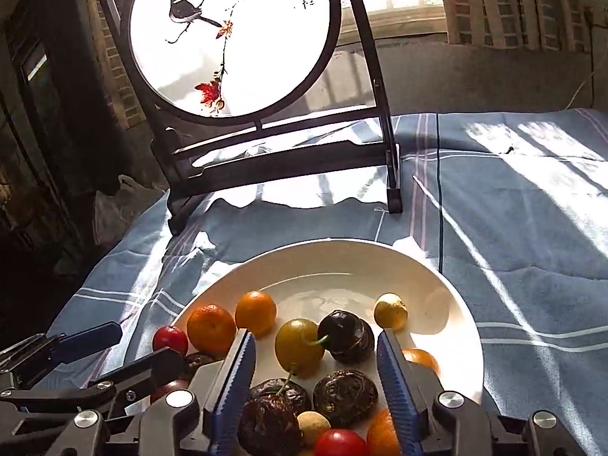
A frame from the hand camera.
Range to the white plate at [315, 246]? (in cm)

Around 31cm.

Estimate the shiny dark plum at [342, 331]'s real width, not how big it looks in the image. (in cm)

Around 4cm, I'd say.

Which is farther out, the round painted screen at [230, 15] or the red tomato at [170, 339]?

The round painted screen.

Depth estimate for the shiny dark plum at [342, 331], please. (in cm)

I'd say 22cm.

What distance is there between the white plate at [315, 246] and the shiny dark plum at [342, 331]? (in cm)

They're about 11cm apart.

